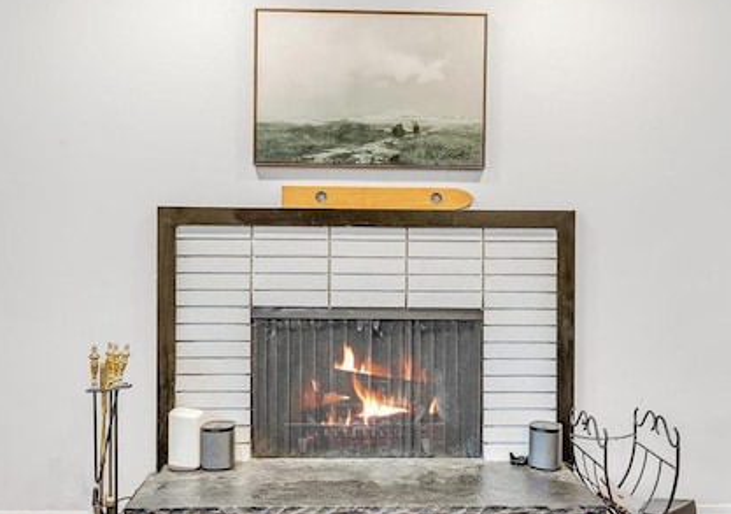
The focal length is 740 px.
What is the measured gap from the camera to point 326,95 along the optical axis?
9.99ft

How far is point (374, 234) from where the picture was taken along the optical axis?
122 inches

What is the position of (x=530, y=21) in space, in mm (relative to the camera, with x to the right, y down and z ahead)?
(681, -968, 3082)

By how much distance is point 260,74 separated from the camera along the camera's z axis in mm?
3044

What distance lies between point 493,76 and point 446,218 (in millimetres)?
618

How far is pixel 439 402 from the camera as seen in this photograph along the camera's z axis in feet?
9.97

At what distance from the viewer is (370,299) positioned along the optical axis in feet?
10.1

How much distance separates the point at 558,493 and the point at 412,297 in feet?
3.15

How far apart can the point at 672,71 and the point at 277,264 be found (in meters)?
1.82

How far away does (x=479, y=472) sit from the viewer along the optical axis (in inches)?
112

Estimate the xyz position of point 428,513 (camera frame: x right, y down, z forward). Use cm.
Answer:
(21, 87, 248)

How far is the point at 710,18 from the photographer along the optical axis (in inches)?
121

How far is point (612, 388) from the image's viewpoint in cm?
305

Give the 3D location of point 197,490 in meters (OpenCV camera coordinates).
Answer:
(-0.60, 0.84, 2.64)

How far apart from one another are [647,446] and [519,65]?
1.67 m

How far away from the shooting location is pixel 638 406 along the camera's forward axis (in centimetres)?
305

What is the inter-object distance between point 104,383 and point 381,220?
4.06 feet

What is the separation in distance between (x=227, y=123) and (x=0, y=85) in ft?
3.00
